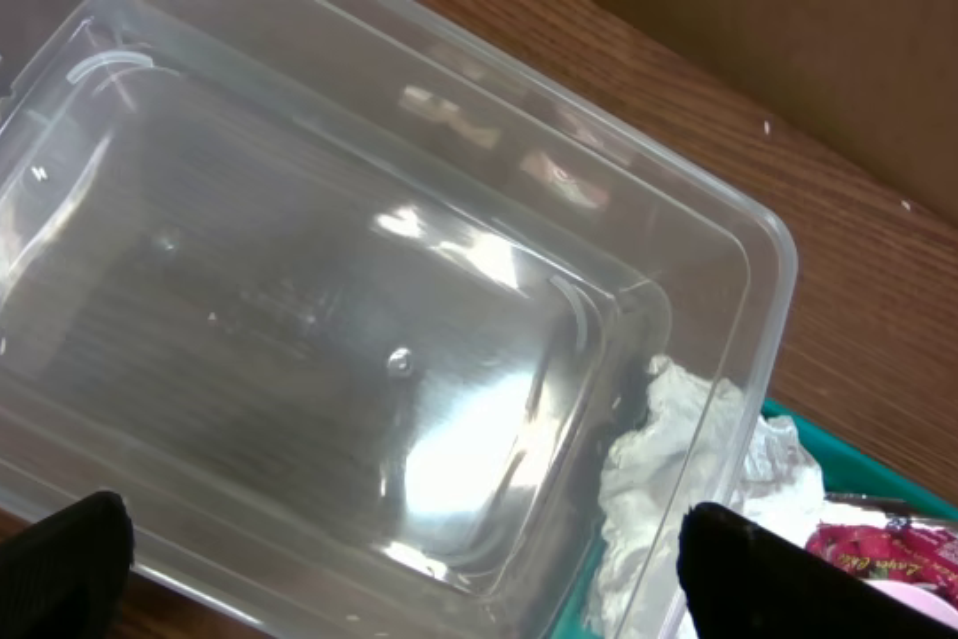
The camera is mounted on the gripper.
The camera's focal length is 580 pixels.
- the teal tray at pixel (857, 473) lateral position vs fingertips: Right by 22.9 centimetres
- forward distance from the fingertips along the gripper's axis to the teal tray at pixel (857, 473): 15.7 centimetres
